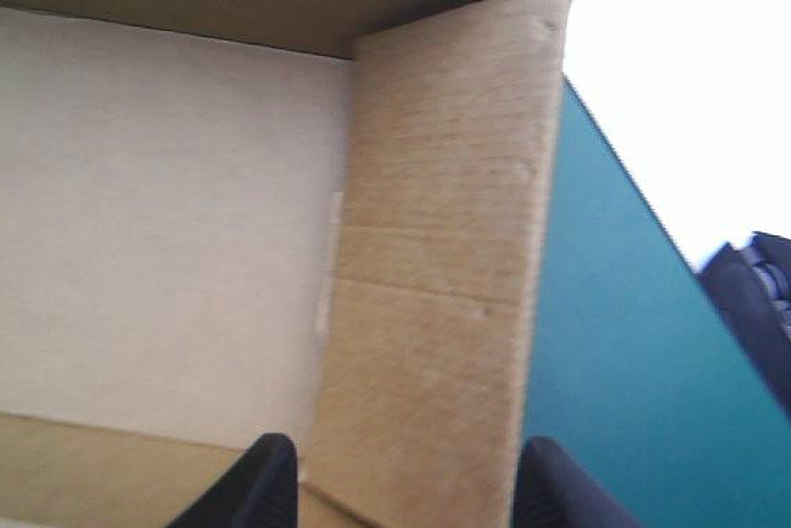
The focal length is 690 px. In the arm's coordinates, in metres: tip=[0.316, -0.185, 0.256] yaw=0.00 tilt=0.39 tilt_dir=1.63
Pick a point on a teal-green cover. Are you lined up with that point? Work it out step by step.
Teal-green cover: pixel (644, 385)
Spot straight below the gripper: (408, 388)
Offset right in the image ≈ 0.100 m
Offset up in the image ≈ 0.004 m
Image right, in the arm's axes = (cos(yaw), sin(yaw)) = (cos(0.00), sin(0.00)) = (1.000, 0.000)
Image up, in the arm's axes = (-sin(yaw), cos(yaw)) = (0.000, 1.000)
Move = offset right × image right + offset up × image up = 0.100 × (1.000, 0.000) + 0.004 × (0.000, 1.000) = (0.100, 0.004) m
Target = tip + move = (0.316, -0.185) + (0.100, 0.004) = (0.416, -0.181) m
Length of the move = √(0.100² + 0.004²) = 0.100 m
Lined up (within 0.02 m)? 0.100 ≥ 0.02, so no
